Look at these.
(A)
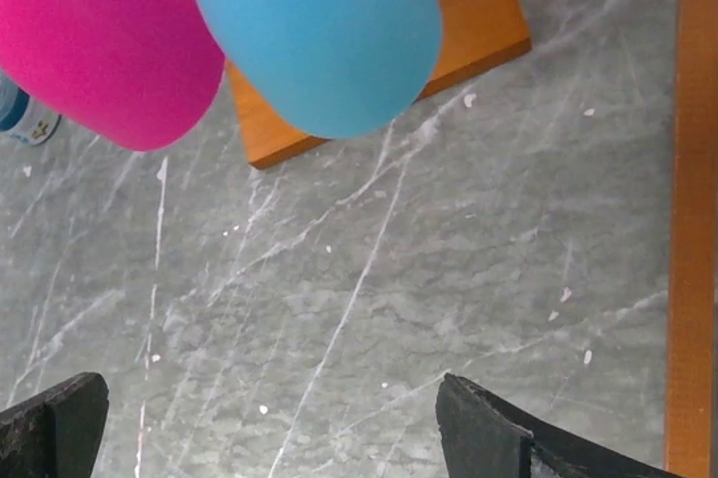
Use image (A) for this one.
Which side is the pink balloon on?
Left.
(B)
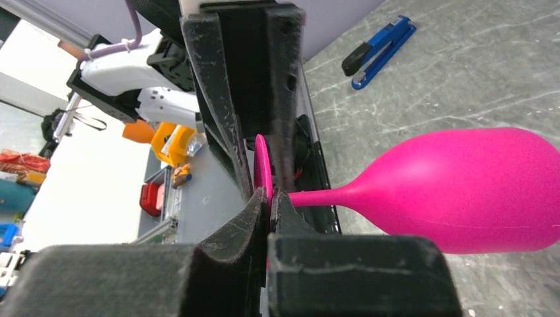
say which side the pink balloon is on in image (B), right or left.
Right.
